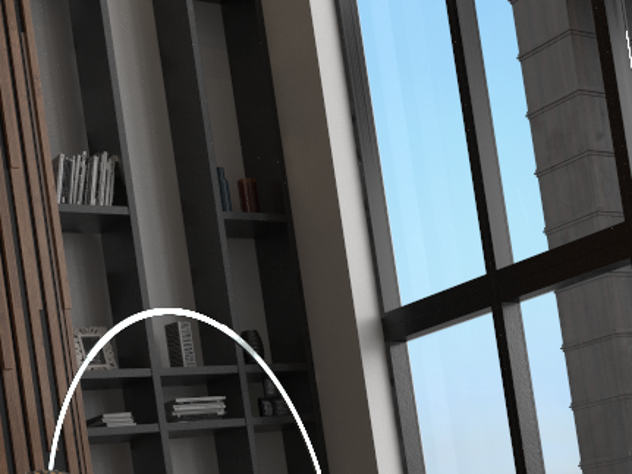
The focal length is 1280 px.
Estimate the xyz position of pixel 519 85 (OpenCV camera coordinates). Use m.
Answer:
(0.94, -0.68, 6.19)

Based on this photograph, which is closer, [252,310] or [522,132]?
[522,132]

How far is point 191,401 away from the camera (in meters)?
6.56

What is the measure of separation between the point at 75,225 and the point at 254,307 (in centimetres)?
117

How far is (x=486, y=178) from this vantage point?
6.22 m

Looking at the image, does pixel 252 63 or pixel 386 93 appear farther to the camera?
pixel 252 63

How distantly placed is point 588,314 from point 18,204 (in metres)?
2.64

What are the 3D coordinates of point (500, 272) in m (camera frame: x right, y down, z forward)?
(0.86, 0.17, 6.08)

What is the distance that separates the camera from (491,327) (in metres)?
6.26

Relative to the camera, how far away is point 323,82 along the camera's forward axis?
23.0ft

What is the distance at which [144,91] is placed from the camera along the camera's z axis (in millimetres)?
7261

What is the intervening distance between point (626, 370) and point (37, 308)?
2667 millimetres

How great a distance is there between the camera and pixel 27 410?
18.9ft

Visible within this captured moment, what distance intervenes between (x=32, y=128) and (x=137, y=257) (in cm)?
79

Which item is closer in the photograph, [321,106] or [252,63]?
[321,106]

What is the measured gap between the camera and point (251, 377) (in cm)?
693

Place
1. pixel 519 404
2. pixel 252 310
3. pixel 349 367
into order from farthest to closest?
1. pixel 252 310
2. pixel 349 367
3. pixel 519 404

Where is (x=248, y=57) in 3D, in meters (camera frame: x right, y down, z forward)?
(-0.37, -0.96, 7.48)

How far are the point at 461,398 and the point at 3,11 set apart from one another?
9.30ft

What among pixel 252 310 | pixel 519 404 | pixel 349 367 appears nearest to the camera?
pixel 519 404

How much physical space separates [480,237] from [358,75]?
1.26 meters

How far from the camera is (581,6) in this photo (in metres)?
5.90

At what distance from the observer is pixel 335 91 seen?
7027 millimetres
